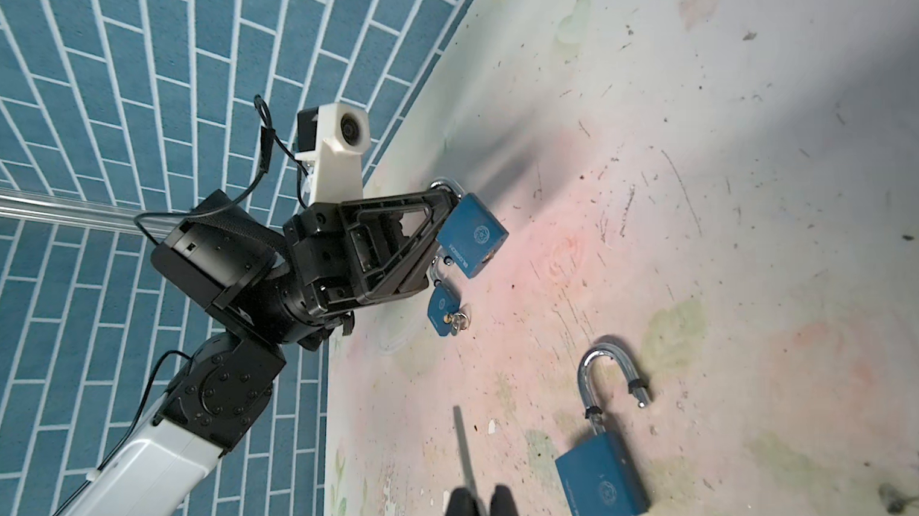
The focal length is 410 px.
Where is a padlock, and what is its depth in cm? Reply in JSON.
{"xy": [472, 234], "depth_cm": 23.6}
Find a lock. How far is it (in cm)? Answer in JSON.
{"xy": [605, 492], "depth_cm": 21.1}
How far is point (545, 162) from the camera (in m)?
0.305
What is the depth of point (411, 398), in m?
0.463
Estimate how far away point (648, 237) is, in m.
0.223
